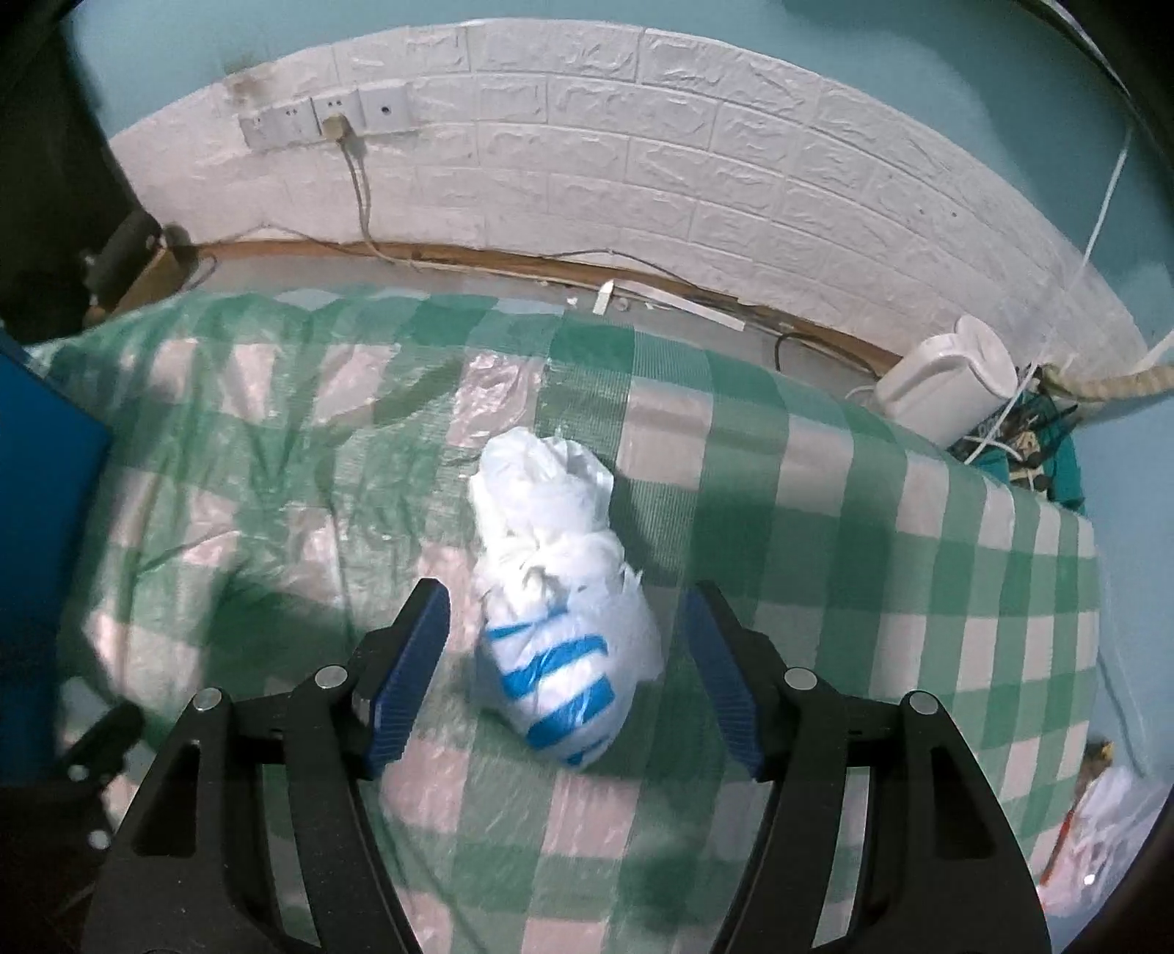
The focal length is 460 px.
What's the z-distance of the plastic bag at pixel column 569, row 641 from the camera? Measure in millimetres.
Approximately 103 millimeters.

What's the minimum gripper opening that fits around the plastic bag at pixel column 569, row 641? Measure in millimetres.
Approximately 42 millimeters.

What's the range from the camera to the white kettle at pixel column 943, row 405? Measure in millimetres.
Approximately 417 millimeters.

